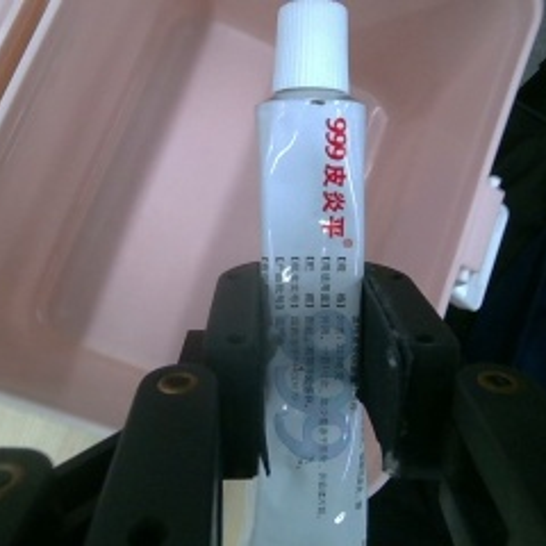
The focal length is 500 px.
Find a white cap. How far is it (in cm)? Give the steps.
Location: (312, 73)
Endpoints: (276, 46), (346, 46)
Apparent span = 346 − 276 = 70 px
Real span ≈ 1.4 cm
Distance = focal length × real span / apparent span = 500 × 1.4 / 70 = 10.0 cm
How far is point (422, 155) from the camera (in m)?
0.249
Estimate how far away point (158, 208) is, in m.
0.278
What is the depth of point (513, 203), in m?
0.374
